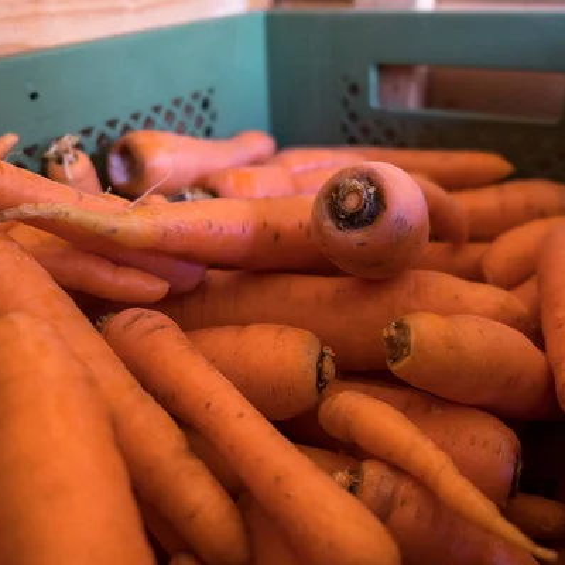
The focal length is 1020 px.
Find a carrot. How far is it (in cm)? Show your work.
Location: (339, 307)
Edges: (153, 307), (523, 307)
Size in pixels = 523 - 153 = 370 px
Actual size ≈ 17.0 cm
Depth = focal length * actual size / size in pixels = 1020 * 17.0 / 370 = 46.9 cm
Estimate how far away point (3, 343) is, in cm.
35.9
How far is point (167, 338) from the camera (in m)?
0.431
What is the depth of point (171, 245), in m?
0.457
